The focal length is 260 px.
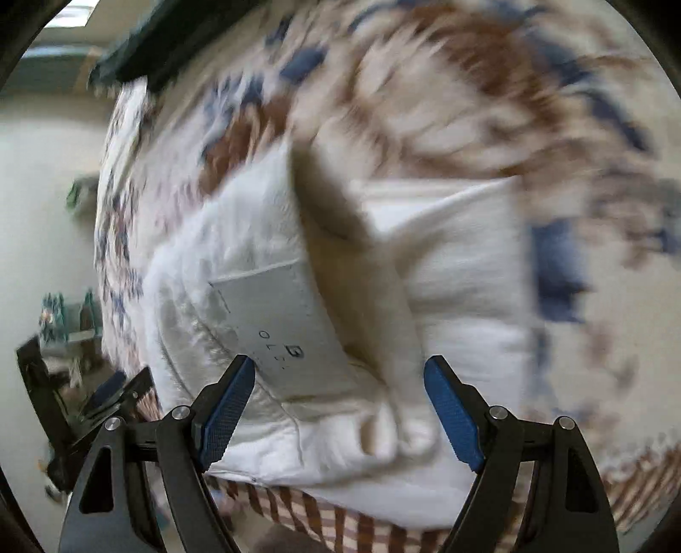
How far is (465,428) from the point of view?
2.66 inches

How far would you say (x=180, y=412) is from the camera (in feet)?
0.219

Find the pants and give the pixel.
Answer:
(297, 306)

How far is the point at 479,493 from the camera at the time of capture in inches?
1.53

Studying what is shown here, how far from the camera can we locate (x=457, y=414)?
0.075 m

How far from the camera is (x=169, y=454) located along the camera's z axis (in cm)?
4.8

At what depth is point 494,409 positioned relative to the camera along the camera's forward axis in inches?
2.64
